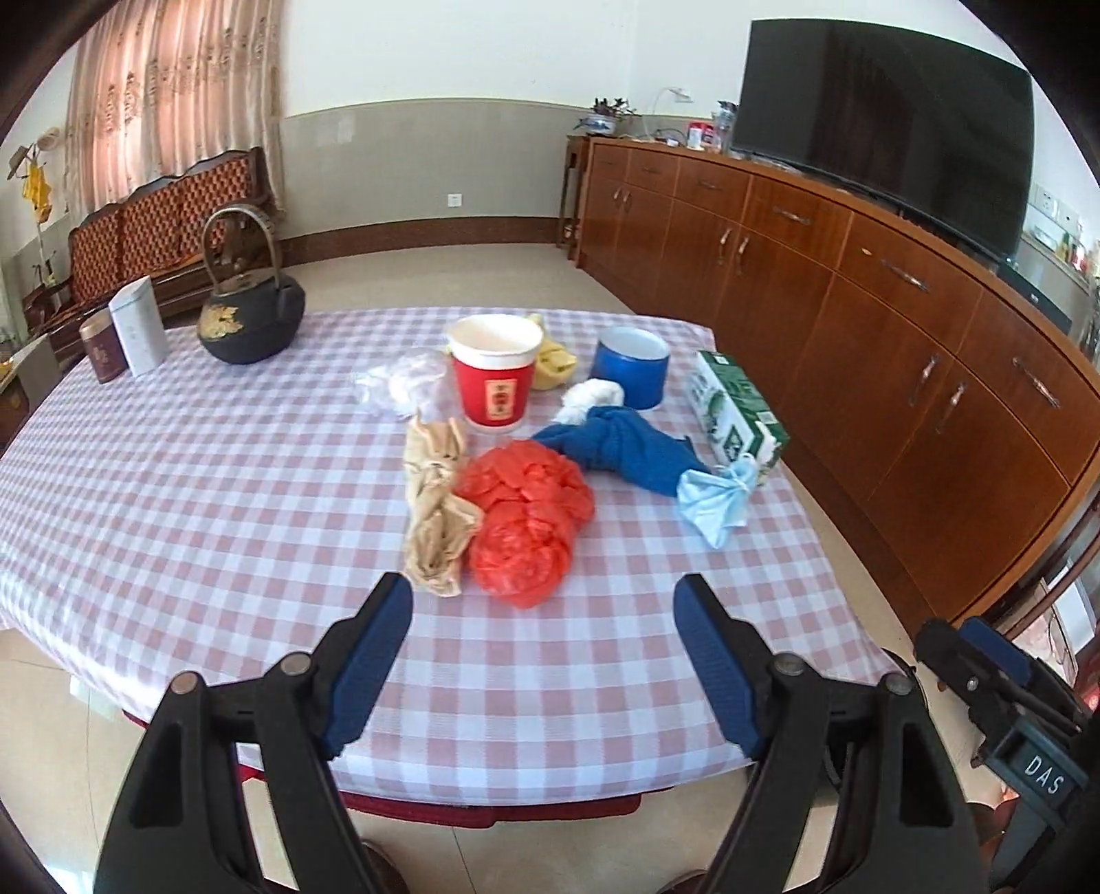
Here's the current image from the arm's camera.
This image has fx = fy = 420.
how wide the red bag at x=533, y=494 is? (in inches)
Close to 3 in.
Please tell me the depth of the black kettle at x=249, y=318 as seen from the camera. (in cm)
About 36 cm.
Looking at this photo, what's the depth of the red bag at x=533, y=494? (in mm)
Estimated at 235 mm.
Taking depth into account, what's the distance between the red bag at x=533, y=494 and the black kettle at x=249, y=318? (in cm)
Around 38 cm, point to point.
